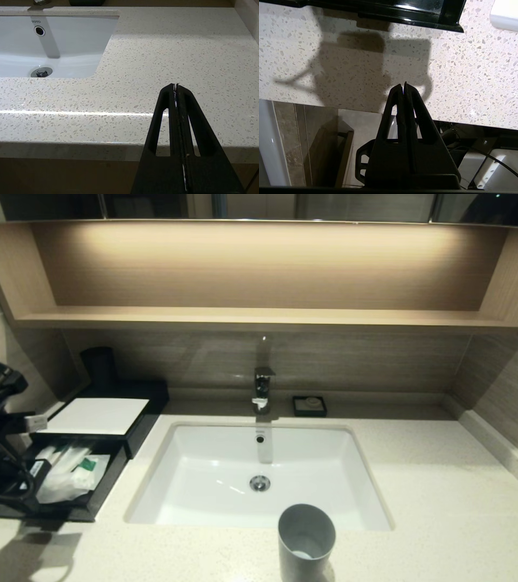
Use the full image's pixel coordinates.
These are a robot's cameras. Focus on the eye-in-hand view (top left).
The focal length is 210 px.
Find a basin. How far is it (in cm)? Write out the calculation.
Pixel: (16, 36)
Opposite edges: (34, 16), (34, 69)
Apparent span = 69 - 16 = 53 px
Real span ≈ 13.5 cm
Depth = focal length * real span / apparent span = 210 * 13.5 / 53 = 53.5 cm
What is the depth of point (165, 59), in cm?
34.8
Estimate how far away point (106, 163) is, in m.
0.267
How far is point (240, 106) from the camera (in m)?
0.266
